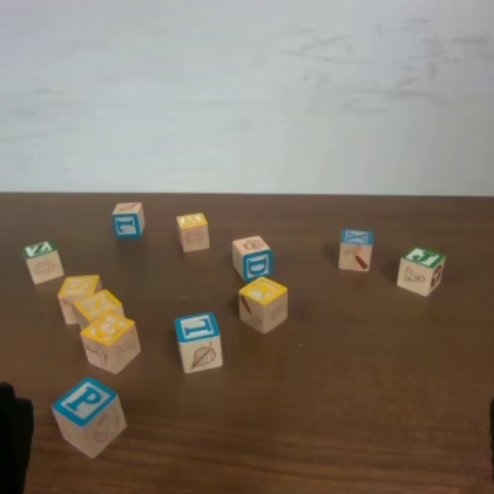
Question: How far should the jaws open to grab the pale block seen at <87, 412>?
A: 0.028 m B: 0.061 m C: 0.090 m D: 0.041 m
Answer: D

